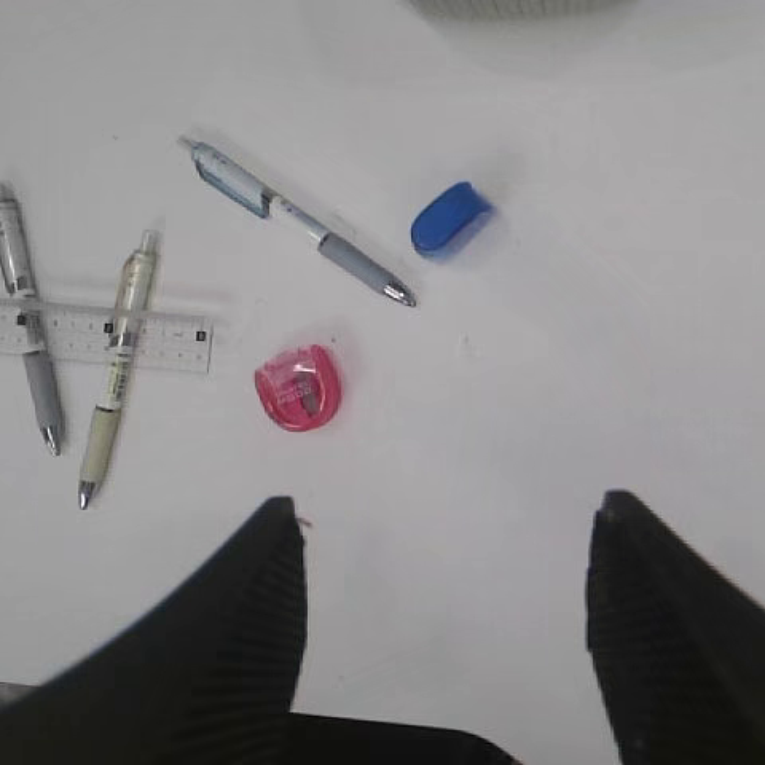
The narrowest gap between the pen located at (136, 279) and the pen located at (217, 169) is 3.9 centimetres.
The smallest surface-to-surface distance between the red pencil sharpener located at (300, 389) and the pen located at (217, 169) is 3.8 centimetres.
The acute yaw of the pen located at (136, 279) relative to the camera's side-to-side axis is 79°.
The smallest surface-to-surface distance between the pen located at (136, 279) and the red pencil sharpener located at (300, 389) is 7.2 centimetres.
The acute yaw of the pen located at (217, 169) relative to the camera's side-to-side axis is 35°.
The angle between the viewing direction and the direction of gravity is 15°.
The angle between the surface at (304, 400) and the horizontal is 9°.
